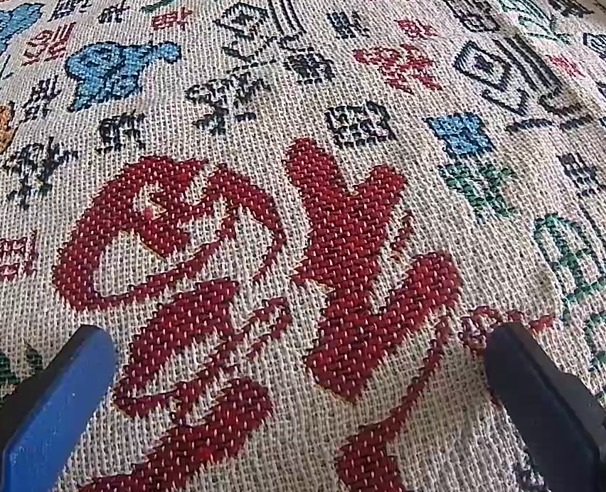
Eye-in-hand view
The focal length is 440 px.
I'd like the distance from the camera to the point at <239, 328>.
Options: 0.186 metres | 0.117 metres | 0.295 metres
0.117 metres
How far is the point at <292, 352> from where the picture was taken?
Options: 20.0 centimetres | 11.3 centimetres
11.3 centimetres
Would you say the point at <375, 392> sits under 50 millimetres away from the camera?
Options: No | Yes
No
